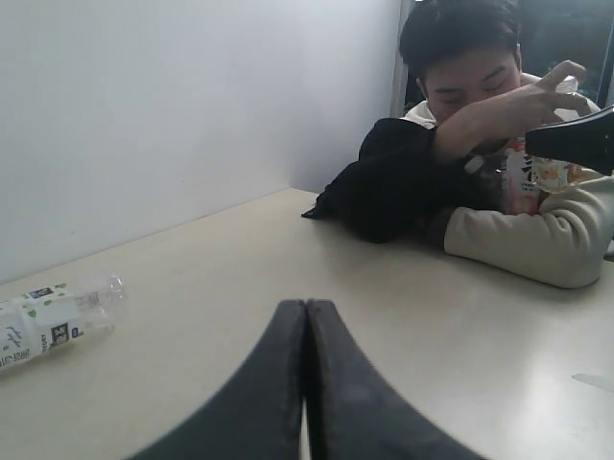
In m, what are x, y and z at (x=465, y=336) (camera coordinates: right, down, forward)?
(0.188, 0.151, 0.558)

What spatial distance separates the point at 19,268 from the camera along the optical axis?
0.650 m

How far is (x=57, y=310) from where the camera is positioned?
0.485 metres

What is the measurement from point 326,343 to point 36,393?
45.8 cm

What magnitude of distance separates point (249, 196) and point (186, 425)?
0.950 meters

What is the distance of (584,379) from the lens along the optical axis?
49.3 centimetres

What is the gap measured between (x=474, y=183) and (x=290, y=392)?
81.0 cm

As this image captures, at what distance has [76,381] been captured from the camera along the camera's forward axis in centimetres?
46.2

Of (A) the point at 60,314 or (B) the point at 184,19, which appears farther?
(B) the point at 184,19

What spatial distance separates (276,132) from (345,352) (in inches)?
37.71

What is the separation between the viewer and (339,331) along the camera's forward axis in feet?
0.323

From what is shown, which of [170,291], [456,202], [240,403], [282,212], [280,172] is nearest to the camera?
[240,403]

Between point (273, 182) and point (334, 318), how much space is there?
3.173 ft

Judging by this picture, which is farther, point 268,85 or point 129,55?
point 268,85

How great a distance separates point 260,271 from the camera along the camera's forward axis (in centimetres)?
69.8

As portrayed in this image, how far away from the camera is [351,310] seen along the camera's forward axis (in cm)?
60.5

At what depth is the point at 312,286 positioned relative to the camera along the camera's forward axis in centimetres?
66.2

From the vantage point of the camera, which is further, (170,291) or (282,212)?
(282,212)

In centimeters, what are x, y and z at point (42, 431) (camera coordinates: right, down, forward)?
(-22.1, 18.8, 40.1)

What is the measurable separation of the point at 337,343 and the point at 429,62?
0.670 meters

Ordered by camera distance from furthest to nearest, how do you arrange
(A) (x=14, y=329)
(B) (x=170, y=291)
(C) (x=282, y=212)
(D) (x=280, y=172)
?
(D) (x=280, y=172) > (C) (x=282, y=212) > (B) (x=170, y=291) > (A) (x=14, y=329)

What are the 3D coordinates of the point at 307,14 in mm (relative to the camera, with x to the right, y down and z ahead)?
(5, -412, 1010)

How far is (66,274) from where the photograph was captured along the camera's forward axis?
672mm
